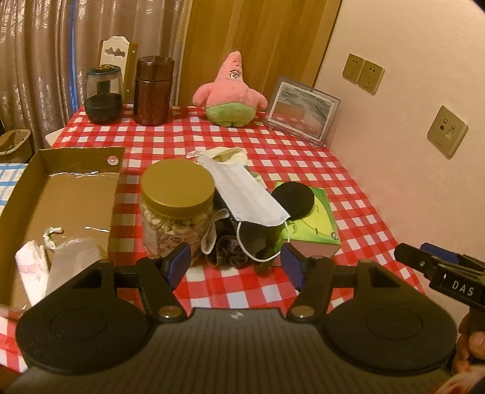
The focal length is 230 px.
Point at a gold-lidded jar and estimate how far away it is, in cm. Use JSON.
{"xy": [177, 188], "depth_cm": 25.8}
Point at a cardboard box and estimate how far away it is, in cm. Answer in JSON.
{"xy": [314, 234], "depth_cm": 30.6}
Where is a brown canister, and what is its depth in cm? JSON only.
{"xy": [154, 70], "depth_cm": 50.7}
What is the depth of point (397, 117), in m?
0.44
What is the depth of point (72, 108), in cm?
129.5
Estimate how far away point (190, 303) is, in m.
0.28
